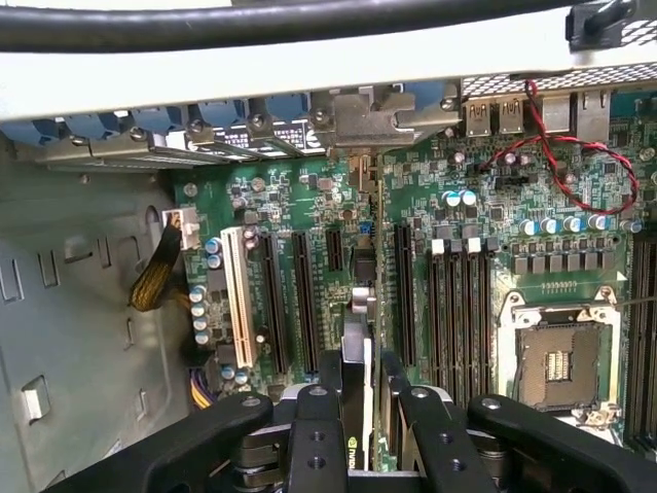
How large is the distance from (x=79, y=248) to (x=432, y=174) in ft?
0.61

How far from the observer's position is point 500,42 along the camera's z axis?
3.39 inches

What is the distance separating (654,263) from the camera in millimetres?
239

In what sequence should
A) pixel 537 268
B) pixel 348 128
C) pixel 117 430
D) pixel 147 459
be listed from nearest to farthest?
pixel 147 459 < pixel 348 128 < pixel 117 430 < pixel 537 268

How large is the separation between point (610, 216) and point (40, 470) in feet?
0.99

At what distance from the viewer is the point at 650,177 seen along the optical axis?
235 mm

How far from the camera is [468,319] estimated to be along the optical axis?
0.25 meters

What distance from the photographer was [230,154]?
0.20 metres

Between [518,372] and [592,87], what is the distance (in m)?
0.17

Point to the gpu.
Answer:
(361, 341)

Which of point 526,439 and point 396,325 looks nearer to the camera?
point 526,439

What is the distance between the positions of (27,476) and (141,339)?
83 millimetres

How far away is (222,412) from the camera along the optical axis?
0.319 ft

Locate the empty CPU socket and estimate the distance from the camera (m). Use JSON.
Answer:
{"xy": [554, 361], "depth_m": 0.253}

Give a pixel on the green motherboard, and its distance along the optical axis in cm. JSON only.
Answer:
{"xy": [483, 186], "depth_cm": 23.9}

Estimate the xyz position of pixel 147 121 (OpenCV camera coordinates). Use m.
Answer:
(-0.055, -0.038, 0.122)

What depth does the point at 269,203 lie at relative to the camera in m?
0.25

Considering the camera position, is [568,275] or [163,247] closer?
[163,247]

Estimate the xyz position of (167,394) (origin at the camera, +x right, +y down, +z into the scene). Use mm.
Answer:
(-94, 87, 234)

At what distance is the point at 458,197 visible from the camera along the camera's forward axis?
0.23 meters
